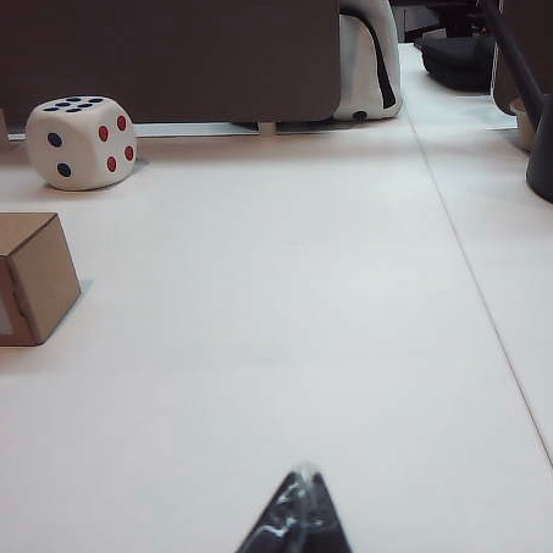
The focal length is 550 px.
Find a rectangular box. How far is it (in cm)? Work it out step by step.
Location: (20, 287)
Edges: (18, 213), (18, 344)
Apparent size = 344 − 213 = 131 px
Real size ≈ 8.9 cm
Distance = focal length × real size / apparent size = 550 × 8.9 / 131 = 37.4 cm
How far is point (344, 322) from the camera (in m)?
0.38
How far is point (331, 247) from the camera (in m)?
0.48
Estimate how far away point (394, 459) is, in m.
0.28
